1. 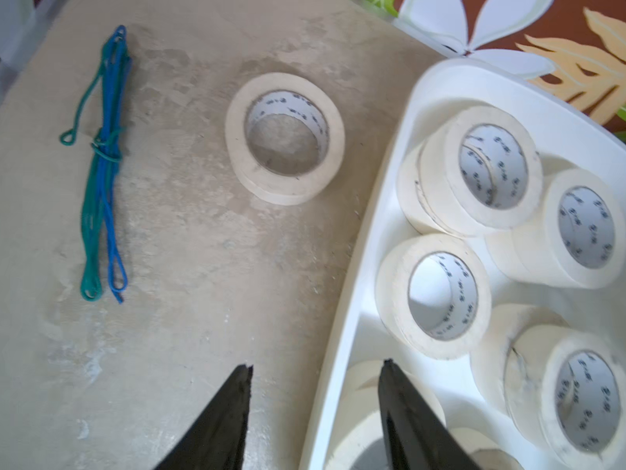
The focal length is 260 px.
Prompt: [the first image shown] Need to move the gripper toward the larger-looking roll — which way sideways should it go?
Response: right

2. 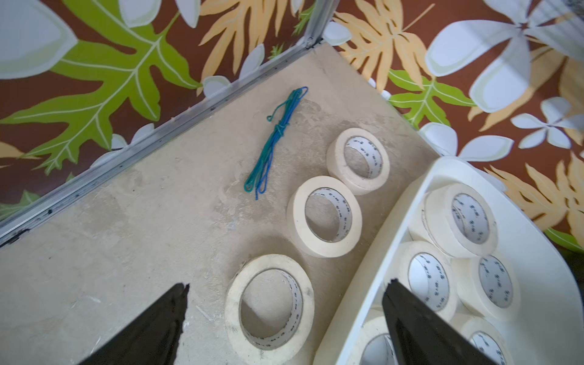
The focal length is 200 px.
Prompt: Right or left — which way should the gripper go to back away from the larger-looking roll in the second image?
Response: left

